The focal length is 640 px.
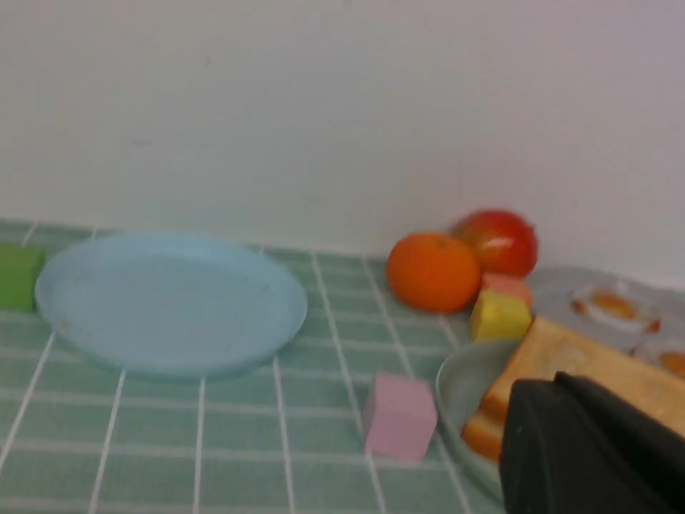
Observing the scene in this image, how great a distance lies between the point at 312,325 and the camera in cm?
47.9

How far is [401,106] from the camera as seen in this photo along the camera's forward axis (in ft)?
1.804

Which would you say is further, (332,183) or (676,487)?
(332,183)

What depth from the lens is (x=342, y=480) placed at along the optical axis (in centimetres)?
34.2

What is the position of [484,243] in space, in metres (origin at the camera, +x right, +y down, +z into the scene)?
(0.118, -0.012, 0.551)

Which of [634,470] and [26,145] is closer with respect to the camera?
[634,470]

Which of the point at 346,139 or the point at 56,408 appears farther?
the point at 346,139

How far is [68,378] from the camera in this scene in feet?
1.199

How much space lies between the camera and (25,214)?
0.543 metres

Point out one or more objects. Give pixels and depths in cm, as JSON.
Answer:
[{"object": "toast", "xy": [589, 365], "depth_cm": 41.5}]

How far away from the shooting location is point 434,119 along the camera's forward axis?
561 millimetres

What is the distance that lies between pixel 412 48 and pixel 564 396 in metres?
0.464

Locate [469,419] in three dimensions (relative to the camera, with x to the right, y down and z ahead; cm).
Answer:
(7.5, 9.6, 38.5)

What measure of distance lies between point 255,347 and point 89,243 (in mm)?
164

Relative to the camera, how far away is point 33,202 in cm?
54.1

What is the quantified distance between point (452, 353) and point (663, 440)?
0.390 m

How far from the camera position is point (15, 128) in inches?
20.22

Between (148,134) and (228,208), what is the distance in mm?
93
